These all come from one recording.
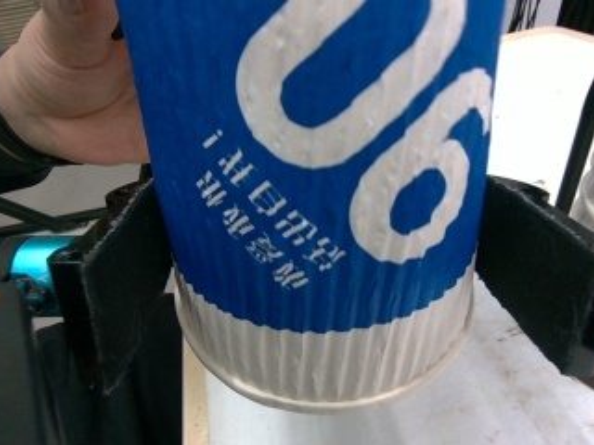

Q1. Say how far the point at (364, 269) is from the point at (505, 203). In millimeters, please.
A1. 45 mm

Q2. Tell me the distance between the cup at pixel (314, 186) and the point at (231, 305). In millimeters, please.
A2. 31 mm

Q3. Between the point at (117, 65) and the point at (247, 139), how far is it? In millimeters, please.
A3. 117 mm

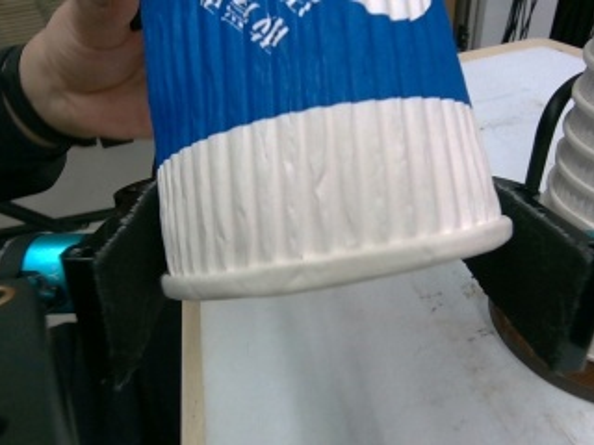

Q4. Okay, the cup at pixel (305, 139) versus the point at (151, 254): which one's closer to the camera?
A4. the cup at pixel (305, 139)

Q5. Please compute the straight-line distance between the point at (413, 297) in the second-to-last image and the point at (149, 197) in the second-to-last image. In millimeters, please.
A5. 61 mm

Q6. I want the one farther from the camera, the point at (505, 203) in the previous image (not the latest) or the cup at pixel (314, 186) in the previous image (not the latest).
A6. the point at (505, 203) in the previous image (not the latest)

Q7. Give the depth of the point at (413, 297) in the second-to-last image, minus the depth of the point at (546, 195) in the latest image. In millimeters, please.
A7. -116 mm

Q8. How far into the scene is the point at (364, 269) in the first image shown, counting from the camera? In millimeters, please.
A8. 71 mm

